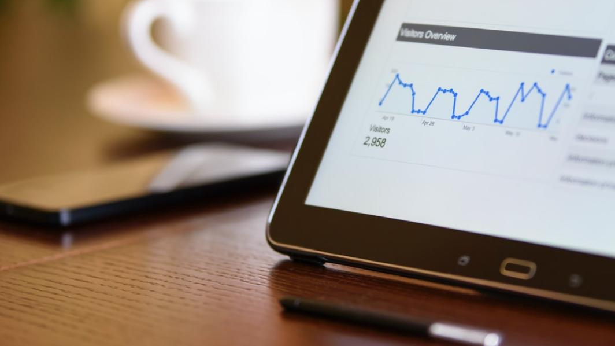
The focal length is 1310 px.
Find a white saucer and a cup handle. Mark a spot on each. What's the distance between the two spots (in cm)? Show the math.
White saucer: pixel (174, 109), depth ≈ 70.7 cm
Cup handle: pixel (157, 54), depth ≈ 69.5 cm
Difference across the image ≈ 3.0 cm
Depth difference = 70.7 - 69.5 = 1.2 cm
Total distance = sqrt(difference across the image^2 + depth difference^2) = sqrt(3.0^2 + 1.2^2) = 3.2 cm
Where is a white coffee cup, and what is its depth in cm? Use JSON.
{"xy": [240, 36], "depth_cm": 69.5}
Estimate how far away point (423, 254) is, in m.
0.44
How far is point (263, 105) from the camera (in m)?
0.71
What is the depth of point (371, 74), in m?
0.47
